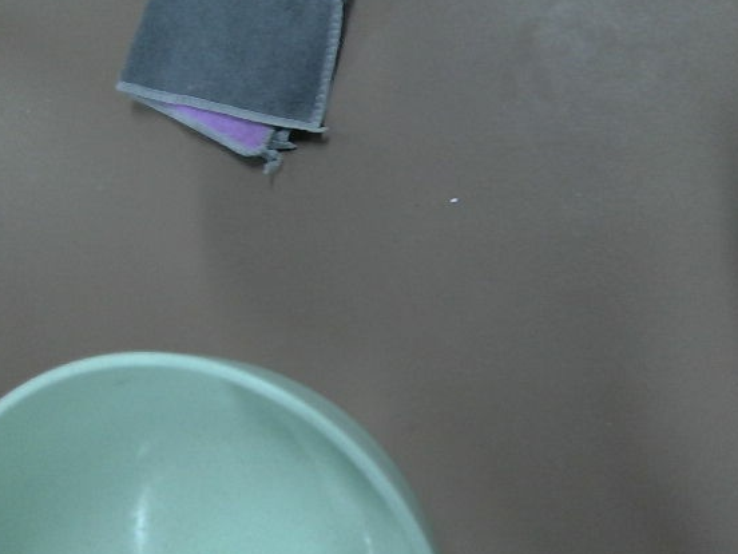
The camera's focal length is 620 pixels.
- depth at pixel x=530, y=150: 31 cm
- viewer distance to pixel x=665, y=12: 30 cm
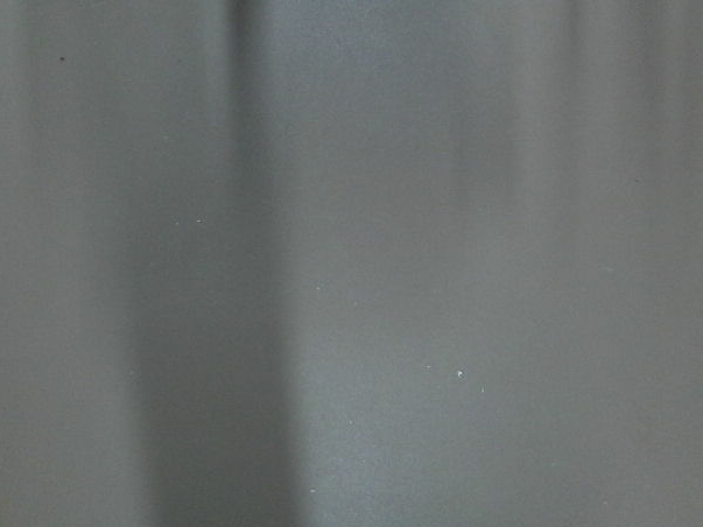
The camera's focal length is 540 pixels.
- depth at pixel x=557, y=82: 32 cm
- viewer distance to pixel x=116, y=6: 32 cm
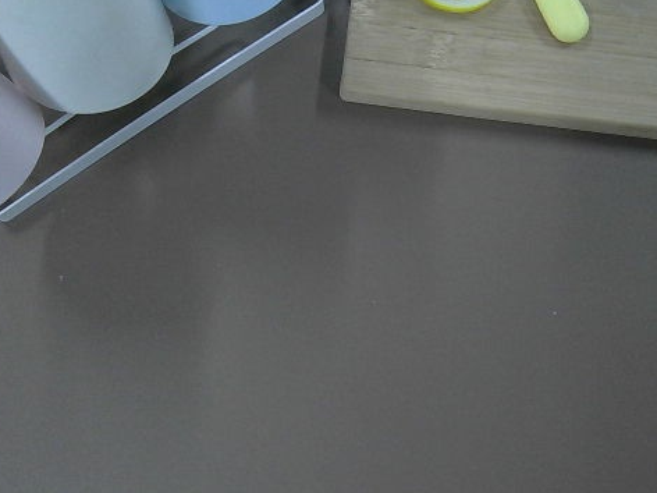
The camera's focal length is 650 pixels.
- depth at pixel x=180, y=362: 36 cm
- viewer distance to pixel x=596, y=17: 36 cm
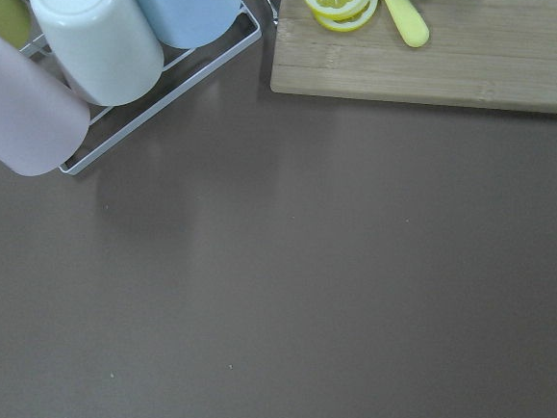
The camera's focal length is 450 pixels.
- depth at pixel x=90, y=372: 40 cm
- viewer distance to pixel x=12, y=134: 29 cm
